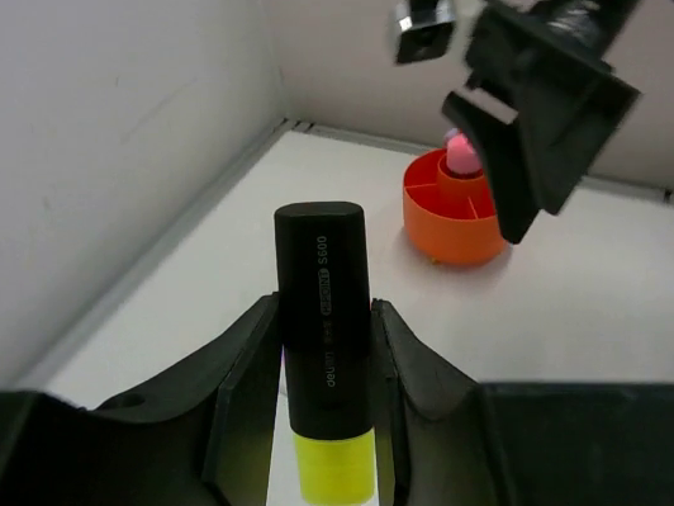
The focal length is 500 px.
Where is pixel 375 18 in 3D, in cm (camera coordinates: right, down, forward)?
(6.3, -37.9, 79.5)

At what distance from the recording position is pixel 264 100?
3.039 ft

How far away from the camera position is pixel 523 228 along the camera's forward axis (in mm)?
337

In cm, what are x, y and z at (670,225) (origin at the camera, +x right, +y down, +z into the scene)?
(46.1, -3.9, 67.1)

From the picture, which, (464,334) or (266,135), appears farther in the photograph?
(266,135)

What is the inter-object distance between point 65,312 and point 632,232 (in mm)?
770

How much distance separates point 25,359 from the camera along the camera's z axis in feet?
2.036

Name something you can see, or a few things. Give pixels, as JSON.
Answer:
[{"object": "pink-capped bottle", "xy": [457, 149]}]

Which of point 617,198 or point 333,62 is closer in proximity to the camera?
point 617,198

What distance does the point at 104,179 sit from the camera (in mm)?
660

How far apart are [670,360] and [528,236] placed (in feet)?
0.744

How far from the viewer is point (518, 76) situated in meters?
0.283

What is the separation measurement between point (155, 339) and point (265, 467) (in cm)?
55.1

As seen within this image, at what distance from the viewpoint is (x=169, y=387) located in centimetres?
8.3

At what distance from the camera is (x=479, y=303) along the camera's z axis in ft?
1.993

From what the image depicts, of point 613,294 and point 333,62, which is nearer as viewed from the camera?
point 613,294

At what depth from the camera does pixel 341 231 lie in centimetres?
13.3

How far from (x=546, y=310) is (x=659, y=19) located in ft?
1.335
